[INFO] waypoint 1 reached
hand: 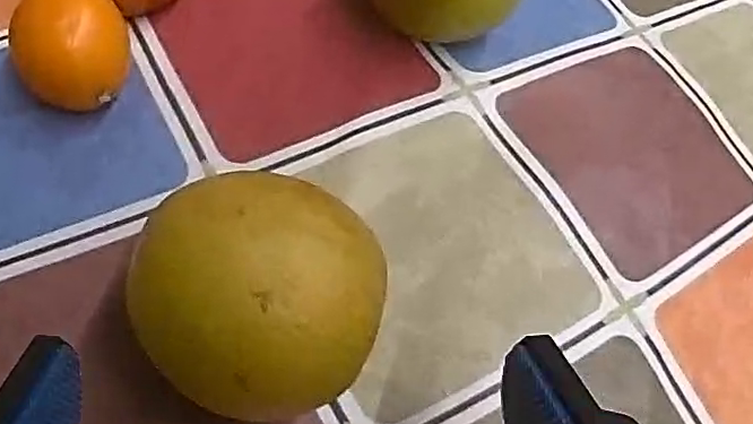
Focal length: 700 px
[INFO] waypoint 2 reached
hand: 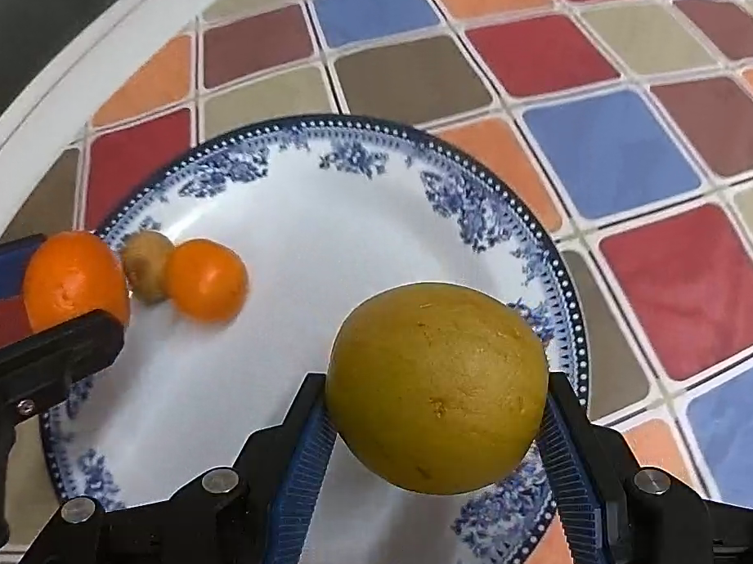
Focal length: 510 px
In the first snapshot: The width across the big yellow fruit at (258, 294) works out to 4.7 centimeters.
